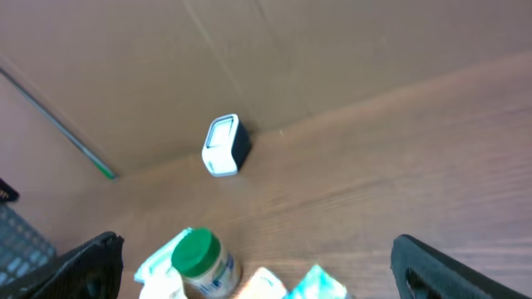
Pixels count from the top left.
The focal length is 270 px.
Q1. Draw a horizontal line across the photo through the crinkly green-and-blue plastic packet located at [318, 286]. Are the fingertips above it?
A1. Yes.

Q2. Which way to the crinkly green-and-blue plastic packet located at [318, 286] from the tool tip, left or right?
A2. Right.

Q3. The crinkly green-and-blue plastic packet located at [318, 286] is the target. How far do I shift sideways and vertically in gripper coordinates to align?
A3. Right by 6.0 centimetres, down by 19.2 centimetres.

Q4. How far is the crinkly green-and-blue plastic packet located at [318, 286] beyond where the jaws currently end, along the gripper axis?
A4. 13.5 centimetres.

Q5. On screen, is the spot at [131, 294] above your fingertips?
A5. No.

